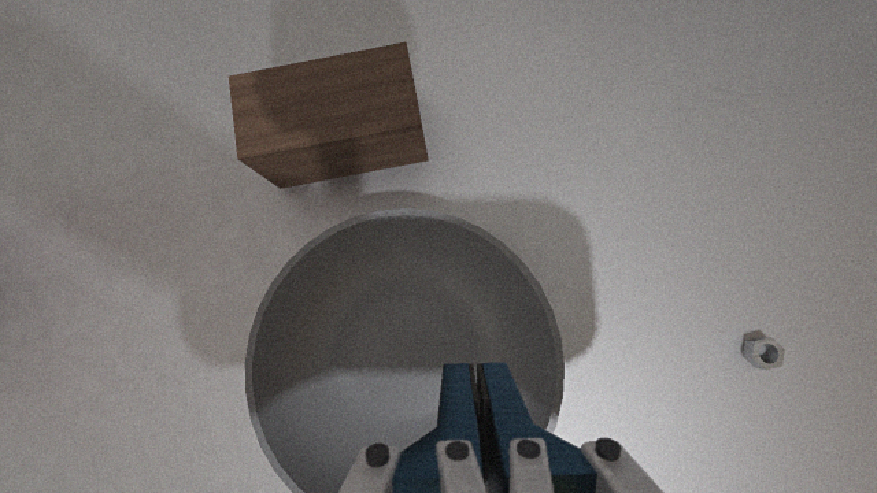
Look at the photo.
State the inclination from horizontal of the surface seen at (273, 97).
Roughly 0°.
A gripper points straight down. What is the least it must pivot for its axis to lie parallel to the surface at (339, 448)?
Roughly 47°.
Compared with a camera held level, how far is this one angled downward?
Roughly 81°.
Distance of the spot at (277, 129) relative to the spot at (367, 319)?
Roughly 9.2cm.
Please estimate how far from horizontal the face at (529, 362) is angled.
Roughly 51°.
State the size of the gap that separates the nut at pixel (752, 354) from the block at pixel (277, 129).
Roughly 16.9cm.
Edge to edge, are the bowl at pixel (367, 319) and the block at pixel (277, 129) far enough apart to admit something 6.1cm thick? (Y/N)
N.
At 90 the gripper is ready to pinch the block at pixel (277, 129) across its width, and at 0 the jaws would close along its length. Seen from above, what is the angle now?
Roughly 9°.
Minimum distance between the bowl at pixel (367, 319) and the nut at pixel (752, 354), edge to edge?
Roughly 9.1cm.
